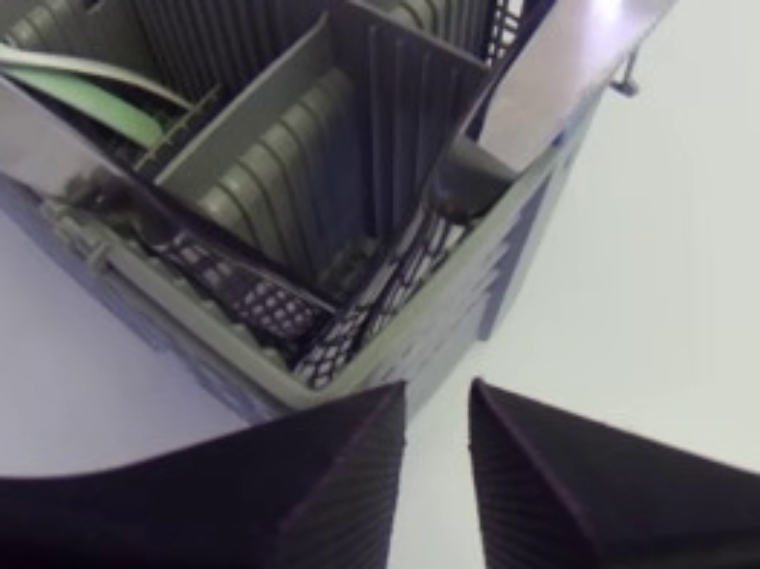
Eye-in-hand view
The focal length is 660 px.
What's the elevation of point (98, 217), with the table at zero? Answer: It's 4.7 inches up.
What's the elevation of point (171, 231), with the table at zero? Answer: It's 4.4 inches up.
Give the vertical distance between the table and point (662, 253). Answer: Its height is 0.0 inches.
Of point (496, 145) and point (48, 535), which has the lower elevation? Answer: It's point (496, 145).
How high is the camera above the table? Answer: It's 8.6 inches up.
